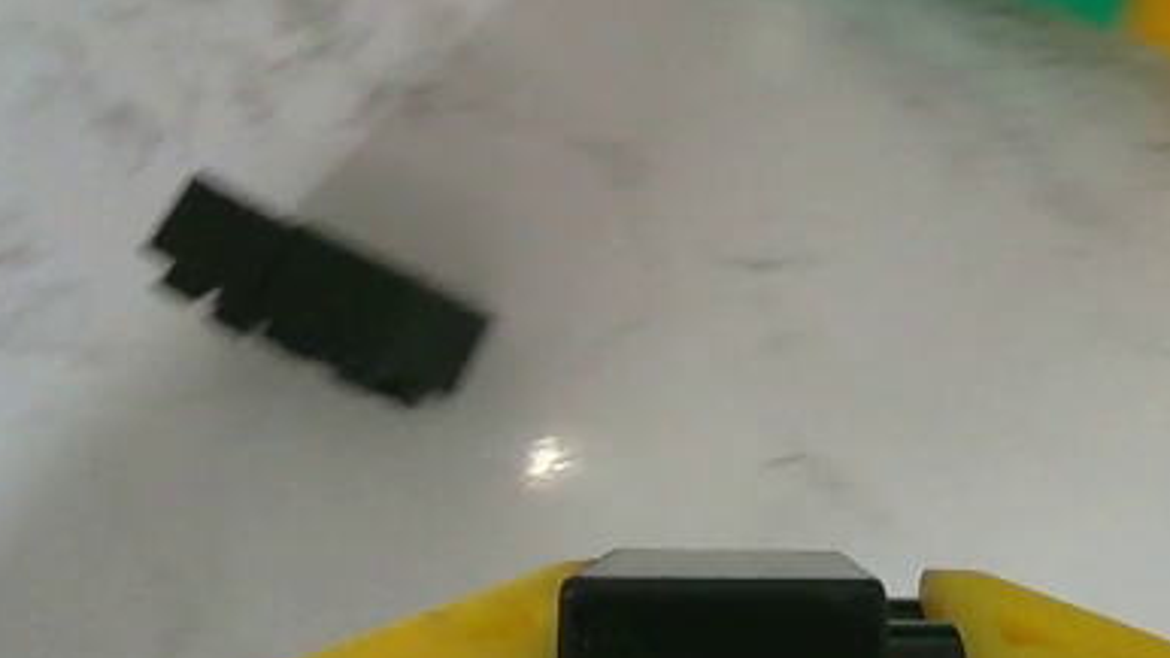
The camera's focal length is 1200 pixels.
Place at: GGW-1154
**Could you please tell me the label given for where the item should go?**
The item should go to GGW-1154.

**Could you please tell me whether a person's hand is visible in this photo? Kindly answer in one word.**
No

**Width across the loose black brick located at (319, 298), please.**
2.3 centimetres

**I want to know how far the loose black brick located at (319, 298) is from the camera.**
22.8 centimetres

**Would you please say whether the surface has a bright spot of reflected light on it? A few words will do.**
Yes, a bright glint.

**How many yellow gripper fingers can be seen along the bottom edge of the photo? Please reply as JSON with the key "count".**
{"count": 2}

